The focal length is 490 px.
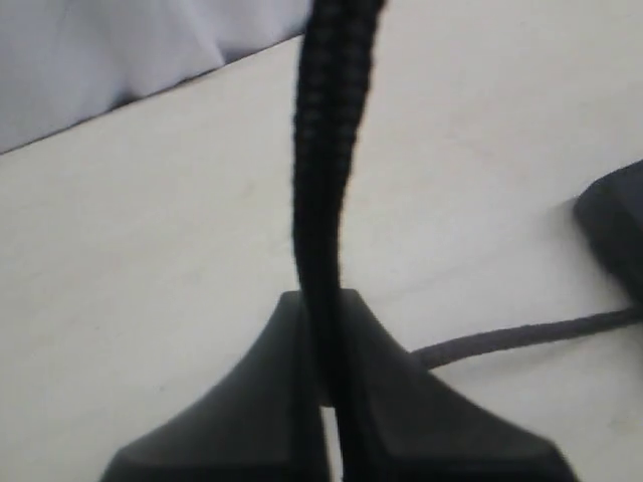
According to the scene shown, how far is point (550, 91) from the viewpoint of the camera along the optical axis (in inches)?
16.58

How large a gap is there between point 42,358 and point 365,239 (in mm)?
248

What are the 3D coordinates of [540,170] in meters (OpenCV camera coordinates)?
(0.175, -0.039, 0.396)

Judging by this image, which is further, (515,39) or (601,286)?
(515,39)

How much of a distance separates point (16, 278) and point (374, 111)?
1.014 ft

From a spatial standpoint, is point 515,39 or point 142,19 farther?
point 515,39

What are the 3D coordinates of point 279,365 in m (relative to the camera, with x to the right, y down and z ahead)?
(-0.007, 0.024, 0.081)

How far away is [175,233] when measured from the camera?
15.17 inches

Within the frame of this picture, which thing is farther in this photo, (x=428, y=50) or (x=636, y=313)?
(x=428, y=50)

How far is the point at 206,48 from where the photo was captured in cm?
40.3

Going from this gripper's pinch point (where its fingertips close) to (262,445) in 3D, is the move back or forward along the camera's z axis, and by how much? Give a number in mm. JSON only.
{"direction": "back", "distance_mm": 63}

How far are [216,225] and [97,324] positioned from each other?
0.111 m

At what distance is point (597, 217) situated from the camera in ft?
1.083

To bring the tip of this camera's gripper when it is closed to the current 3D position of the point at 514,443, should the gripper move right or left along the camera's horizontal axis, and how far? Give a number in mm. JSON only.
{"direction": "right", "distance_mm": 20}

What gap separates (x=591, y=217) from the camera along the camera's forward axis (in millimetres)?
337

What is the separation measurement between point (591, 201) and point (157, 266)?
31.1cm

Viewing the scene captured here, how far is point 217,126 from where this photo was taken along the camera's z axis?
1.371ft

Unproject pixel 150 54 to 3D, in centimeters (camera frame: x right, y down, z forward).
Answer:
(-12.9, -12.5, 38.0)

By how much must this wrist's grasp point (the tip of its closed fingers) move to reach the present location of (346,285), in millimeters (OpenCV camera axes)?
(18, 18, 247)

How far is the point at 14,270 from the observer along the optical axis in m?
0.378

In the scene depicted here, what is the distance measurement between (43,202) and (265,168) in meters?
0.178

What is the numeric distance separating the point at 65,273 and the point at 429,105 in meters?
0.319

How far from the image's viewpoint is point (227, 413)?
0.067 metres

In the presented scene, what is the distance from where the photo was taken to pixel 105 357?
1.164 ft

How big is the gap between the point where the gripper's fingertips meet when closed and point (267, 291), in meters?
0.253
